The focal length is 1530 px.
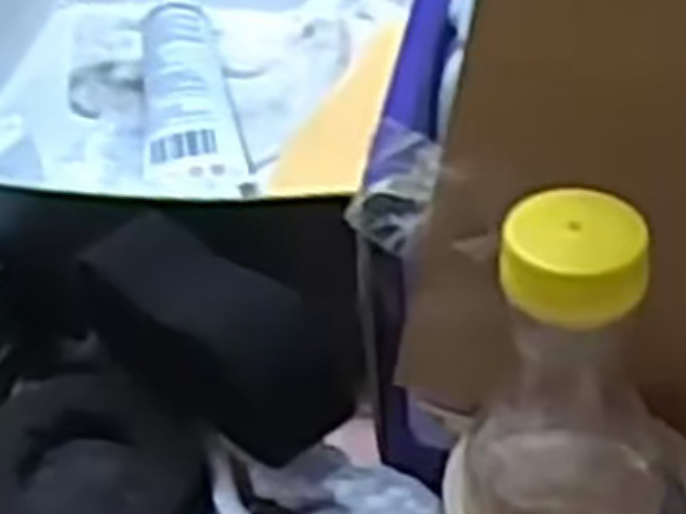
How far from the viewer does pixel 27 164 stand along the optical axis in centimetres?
67.7

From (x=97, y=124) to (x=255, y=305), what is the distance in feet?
0.969

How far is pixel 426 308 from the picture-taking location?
534mm

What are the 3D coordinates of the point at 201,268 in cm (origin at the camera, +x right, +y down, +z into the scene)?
(-5.1, 0.4, 55.6)

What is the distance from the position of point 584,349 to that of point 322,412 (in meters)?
0.138

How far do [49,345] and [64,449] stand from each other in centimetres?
7.6

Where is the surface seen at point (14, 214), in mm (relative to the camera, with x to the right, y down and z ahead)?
(-139, -18, 655)

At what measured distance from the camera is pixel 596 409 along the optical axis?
0.442 meters

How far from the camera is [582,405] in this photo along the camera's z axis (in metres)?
0.441

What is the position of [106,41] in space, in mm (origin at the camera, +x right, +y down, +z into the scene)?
(-135, -124, 885)

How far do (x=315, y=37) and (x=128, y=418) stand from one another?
0.324 metres

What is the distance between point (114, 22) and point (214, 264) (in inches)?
15.05

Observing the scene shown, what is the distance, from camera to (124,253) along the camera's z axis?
572 millimetres

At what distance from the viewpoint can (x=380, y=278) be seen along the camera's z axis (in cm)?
53.2

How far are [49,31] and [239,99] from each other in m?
0.160

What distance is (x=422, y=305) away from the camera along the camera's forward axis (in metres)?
0.533

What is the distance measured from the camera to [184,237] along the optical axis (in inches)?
22.59

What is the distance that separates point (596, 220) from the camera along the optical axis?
416 mm
